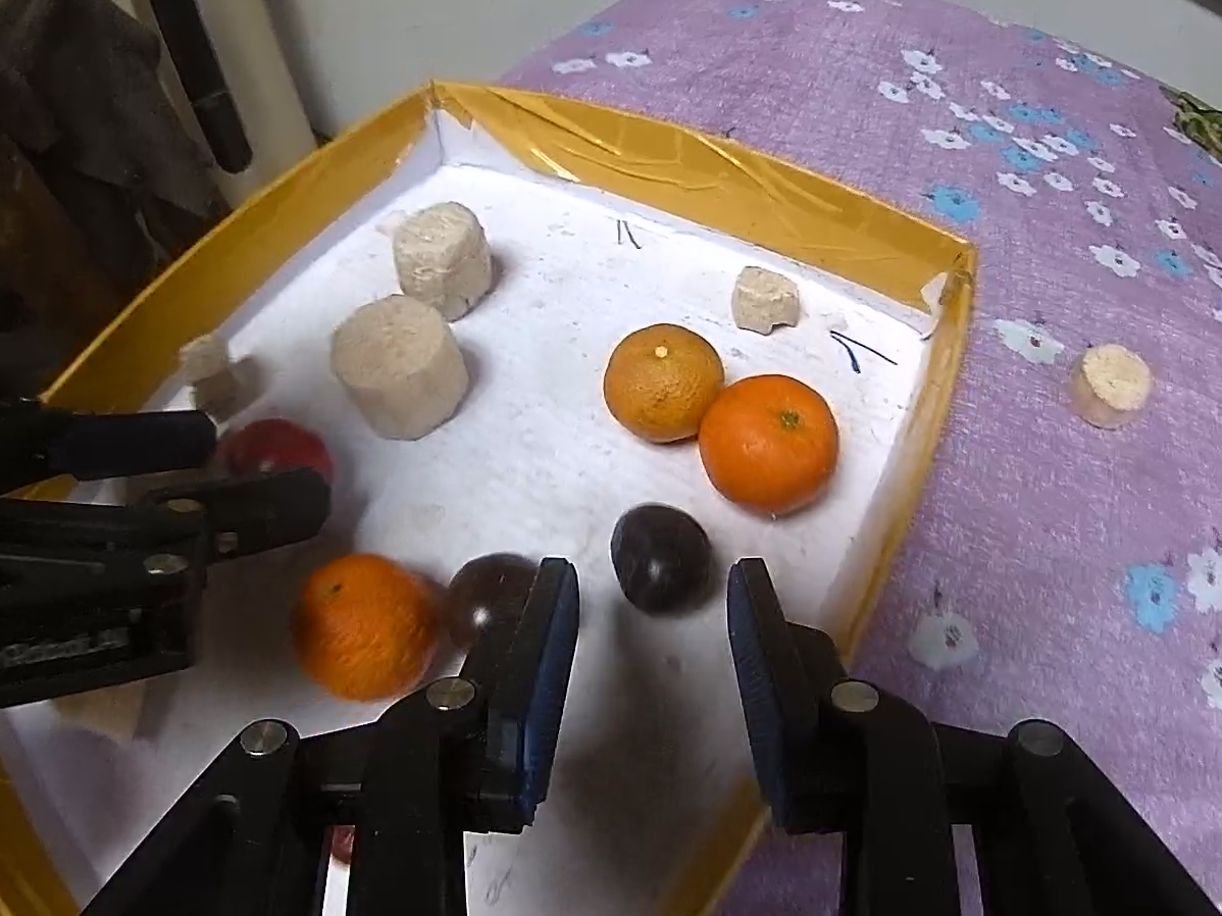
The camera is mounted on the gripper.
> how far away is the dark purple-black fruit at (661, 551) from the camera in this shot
5.4 inches
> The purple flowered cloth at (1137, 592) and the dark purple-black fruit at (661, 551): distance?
5.6 inches
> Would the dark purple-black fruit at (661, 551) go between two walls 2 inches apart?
yep
